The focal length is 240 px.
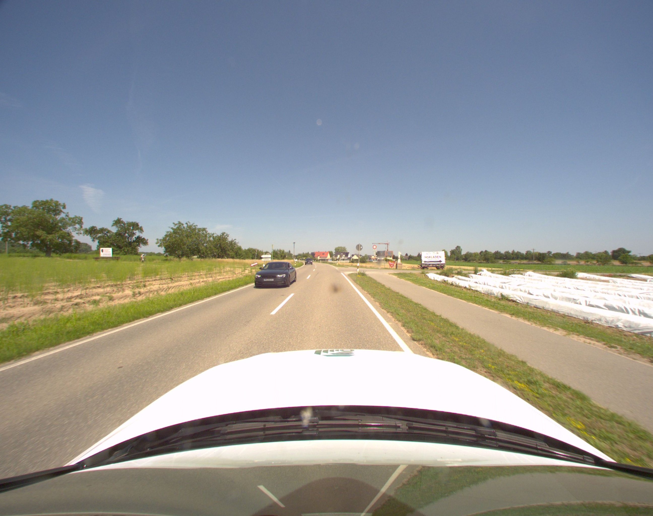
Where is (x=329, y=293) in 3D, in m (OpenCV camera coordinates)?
(-0.07, 1.57, 10.41)

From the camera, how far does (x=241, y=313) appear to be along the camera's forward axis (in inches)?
272

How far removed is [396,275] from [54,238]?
76132mm

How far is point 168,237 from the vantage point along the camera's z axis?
48.9m

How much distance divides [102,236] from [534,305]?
9793 centimetres

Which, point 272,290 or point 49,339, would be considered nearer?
point 49,339

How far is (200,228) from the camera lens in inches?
2102

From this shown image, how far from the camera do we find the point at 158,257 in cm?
5920

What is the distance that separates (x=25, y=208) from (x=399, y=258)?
82.6m

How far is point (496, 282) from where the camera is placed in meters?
17.0

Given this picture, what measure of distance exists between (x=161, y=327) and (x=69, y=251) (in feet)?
282

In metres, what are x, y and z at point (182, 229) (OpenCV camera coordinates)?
(-32.42, -5.87, 53.12)

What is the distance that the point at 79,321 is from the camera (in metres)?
5.81

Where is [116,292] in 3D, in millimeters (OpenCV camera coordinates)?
(-10970, 1800, 12479)

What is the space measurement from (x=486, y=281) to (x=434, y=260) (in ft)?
69.5

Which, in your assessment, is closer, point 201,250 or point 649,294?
point 649,294

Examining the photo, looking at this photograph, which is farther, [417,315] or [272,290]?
[272,290]

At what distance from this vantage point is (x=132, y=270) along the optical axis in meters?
16.0

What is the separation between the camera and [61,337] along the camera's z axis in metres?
4.73

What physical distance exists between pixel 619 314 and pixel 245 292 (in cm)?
1361

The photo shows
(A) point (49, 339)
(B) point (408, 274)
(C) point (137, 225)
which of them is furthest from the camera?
(C) point (137, 225)

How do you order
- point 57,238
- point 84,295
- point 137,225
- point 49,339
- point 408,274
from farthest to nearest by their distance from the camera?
point 137,225 > point 57,238 > point 408,274 > point 84,295 > point 49,339

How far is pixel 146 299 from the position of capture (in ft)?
33.2
